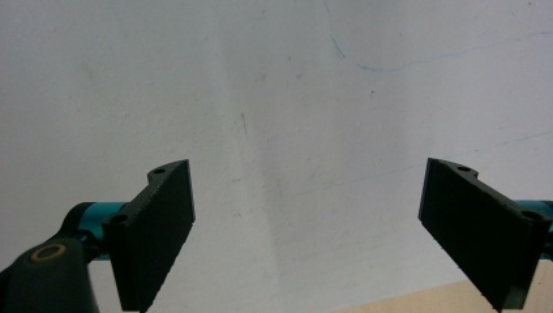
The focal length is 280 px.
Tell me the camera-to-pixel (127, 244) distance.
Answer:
2.5 inches
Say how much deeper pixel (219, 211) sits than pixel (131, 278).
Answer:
5.3 inches
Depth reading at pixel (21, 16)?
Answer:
6.0 inches
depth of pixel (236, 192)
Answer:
7.7 inches
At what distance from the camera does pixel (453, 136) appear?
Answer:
7.8 inches
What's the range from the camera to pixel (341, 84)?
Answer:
7.1 inches
